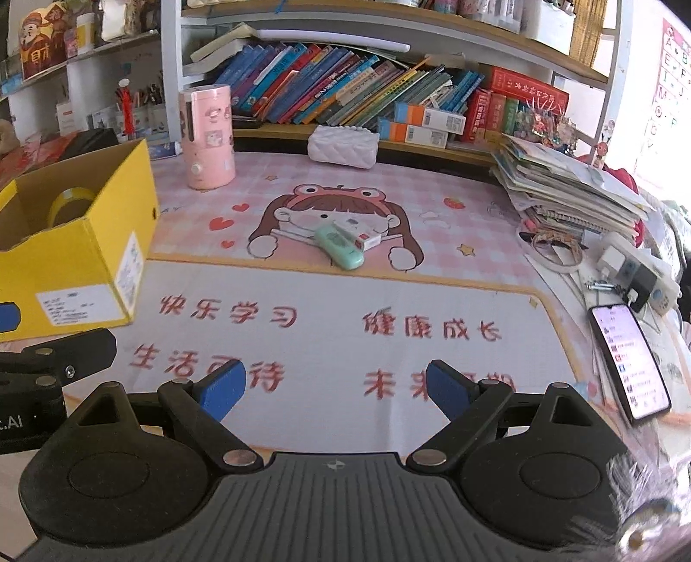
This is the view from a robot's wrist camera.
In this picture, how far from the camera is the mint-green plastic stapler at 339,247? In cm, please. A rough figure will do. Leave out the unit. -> 34
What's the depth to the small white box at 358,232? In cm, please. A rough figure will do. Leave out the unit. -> 37
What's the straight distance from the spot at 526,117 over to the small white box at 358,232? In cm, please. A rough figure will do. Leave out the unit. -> 51
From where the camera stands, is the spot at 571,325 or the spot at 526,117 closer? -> spot at 571,325
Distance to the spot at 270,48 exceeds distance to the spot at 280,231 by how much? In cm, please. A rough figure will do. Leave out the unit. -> 15
